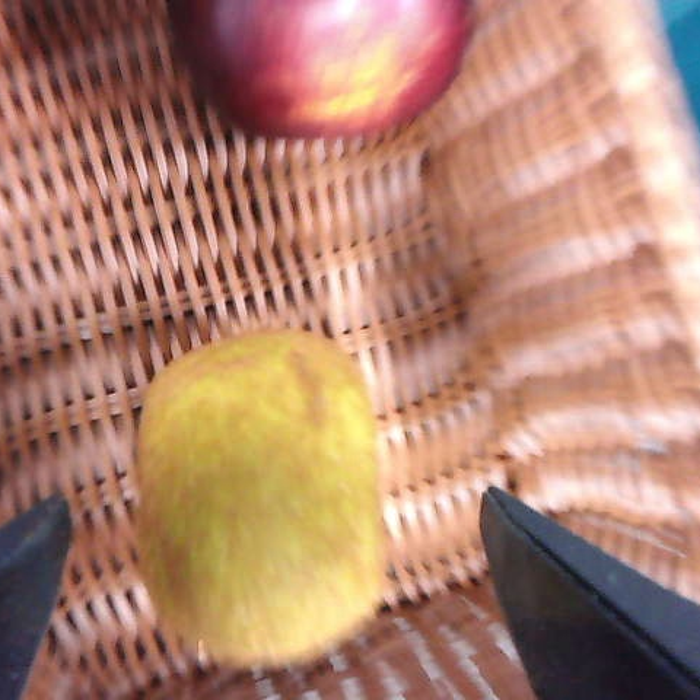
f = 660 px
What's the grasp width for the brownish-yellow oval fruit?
~2.0 inches.

